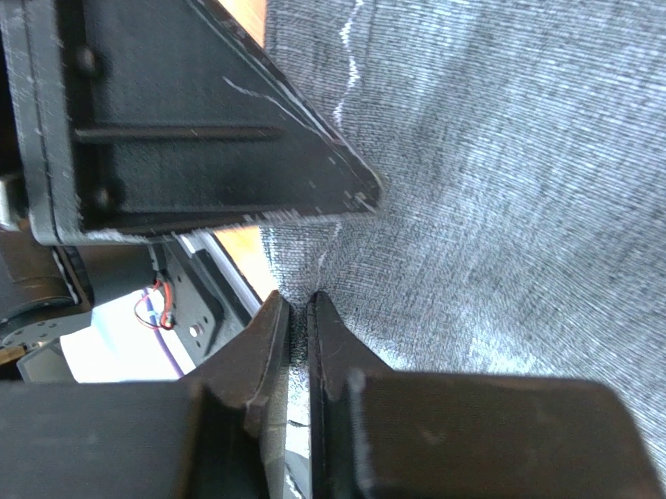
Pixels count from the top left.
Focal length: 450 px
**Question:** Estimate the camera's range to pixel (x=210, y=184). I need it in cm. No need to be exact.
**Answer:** 11cm

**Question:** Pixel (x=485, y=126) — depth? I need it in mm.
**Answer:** 129mm

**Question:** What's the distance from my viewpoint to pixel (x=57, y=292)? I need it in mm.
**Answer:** 281mm

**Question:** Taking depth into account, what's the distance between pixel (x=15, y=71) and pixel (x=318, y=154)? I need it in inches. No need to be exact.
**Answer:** 3in

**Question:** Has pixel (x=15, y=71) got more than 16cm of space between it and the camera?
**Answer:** No

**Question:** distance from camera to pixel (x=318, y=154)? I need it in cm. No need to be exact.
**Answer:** 12cm

